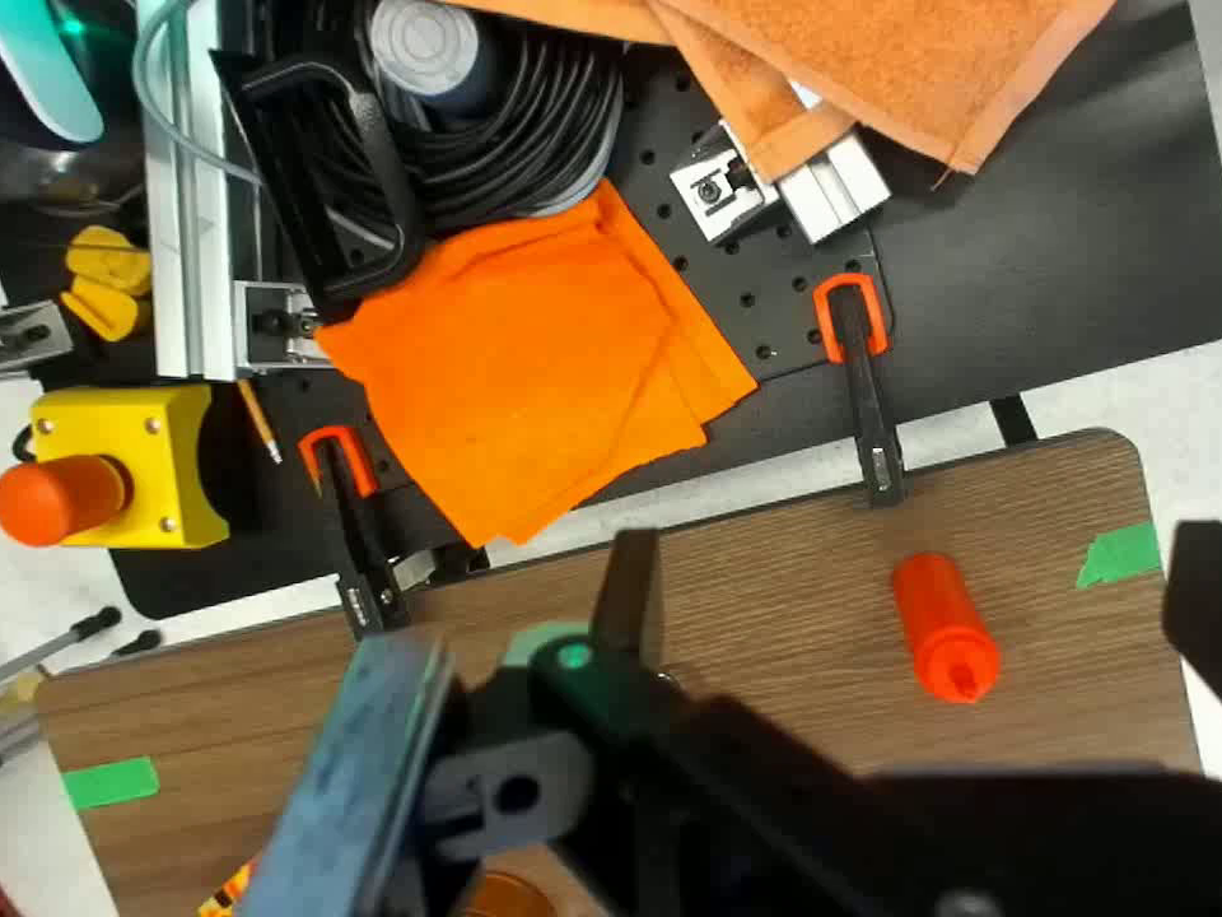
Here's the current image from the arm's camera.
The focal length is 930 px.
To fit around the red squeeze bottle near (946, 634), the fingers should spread 1.3 inches.
